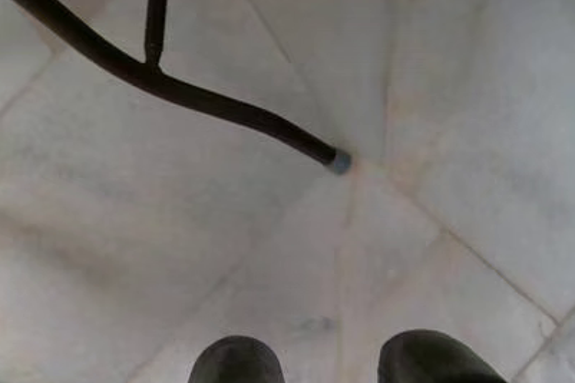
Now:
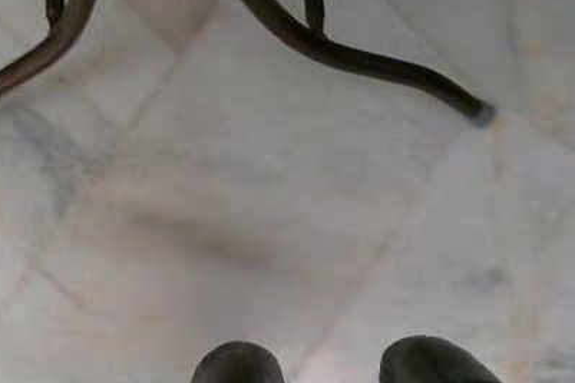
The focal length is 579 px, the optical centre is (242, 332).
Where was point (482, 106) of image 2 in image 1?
[336, 155]
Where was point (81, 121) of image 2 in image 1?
out of view
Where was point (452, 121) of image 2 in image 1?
[312, 164]
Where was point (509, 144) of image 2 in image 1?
[364, 196]
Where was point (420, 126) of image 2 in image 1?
[280, 165]
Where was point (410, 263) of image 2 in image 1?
[247, 299]
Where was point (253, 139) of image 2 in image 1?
[113, 153]
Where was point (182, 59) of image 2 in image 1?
[56, 59]
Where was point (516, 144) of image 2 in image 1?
[371, 197]
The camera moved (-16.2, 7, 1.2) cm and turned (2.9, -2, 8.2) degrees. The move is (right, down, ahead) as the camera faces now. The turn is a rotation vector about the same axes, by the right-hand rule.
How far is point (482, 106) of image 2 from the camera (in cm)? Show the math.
In image 1: (336, 155)
Lens distortion: small
With the camera's turn undone = (336, 155) rotated by (-2.9, 2, -8.2) degrees = (331, 173)
Parallax in x = 331 - 482 = -151 px
Pixels from centre = 331 - 242 = 89 px
Depth = (focal length * move right - pixels from centre * move ahead) / parallax = (579 * (-16.2) - 89 * 1.2) / (-151) = (-9379.8 - 106.8) / (-151) = -9486.6 / (-151) = 62.8 cm
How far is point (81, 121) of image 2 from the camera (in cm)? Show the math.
In image 1: out of view, so can't triangulate
Depth by eye ≈ 67.5 cm
